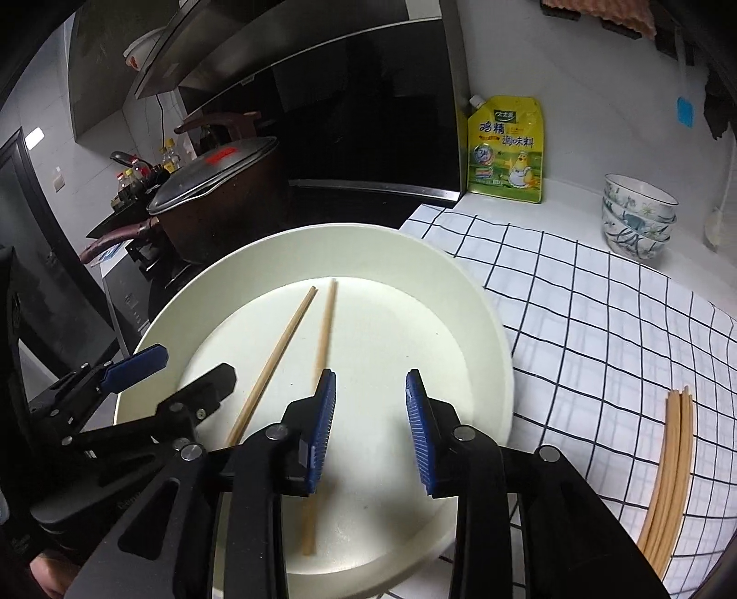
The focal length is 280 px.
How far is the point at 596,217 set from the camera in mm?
328

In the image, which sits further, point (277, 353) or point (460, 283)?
point (277, 353)

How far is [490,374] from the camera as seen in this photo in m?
0.147

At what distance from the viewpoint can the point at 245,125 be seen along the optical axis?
0.282 m

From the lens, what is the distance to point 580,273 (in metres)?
0.252

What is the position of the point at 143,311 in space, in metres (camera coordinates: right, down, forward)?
(-0.405, -0.006, 0.385)

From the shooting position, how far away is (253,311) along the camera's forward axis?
273 millimetres

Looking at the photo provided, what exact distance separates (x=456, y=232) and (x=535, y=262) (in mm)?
106

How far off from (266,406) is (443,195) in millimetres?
395

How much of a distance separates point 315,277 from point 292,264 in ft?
0.091

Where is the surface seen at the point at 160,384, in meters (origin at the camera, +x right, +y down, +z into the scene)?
(-0.196, 0.065, 0.206)

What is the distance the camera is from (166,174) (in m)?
0.373

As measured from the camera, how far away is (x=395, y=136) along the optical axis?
1.284 ft

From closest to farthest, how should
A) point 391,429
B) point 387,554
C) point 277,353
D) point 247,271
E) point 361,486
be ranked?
point 387,554 → point 361,486 → point 391,429 → point 277,353 → point 247,271

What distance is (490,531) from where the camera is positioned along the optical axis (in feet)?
0.140

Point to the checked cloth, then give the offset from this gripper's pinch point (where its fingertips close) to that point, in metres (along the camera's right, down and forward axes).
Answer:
[599, 332], offset (0.219, -0.019, 0.078)

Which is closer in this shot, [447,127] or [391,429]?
[391,429]

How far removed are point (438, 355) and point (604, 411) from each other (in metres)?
0.154
